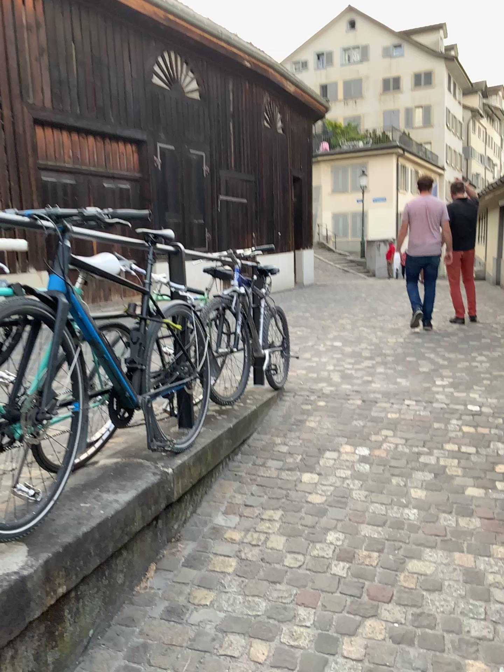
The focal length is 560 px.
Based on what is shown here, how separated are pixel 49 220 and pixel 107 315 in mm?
631

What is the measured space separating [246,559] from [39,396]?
45.7 inches

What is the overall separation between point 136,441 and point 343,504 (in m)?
1.05

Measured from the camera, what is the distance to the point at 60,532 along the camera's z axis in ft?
5.75

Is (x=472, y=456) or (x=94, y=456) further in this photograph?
(x=472, y=456)

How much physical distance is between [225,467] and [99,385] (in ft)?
4.17

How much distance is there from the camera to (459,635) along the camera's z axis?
6.21 feet

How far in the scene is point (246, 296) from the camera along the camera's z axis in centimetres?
403

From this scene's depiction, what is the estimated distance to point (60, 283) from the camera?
5.83 feet

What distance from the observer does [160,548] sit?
7.97 ft

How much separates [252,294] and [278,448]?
3.94 ft

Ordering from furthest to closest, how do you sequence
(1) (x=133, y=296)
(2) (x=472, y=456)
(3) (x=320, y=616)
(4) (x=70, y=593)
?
(2) (x=472, y=456), (1) (x=133, y=296), (3) (x=320, y=616), (4) (x=70, y=593)

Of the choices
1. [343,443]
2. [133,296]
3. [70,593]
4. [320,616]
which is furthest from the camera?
[343,443]

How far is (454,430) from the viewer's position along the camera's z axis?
352cm

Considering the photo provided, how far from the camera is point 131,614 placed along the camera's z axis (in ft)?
6.78

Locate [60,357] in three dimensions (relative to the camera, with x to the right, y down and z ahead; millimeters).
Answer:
(-612, 73, 1782)

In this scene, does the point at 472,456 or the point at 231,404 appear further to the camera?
the point at 231,404

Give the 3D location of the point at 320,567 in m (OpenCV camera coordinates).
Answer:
(0.27, 0.94, 2.26)

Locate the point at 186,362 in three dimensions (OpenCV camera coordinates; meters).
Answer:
(-0.33, 0.14, 2.78)

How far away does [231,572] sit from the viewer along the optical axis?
2.26m

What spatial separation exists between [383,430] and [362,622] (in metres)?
1.73

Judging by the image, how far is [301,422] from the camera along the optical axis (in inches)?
148

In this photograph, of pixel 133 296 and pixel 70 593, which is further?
pixel 133 296
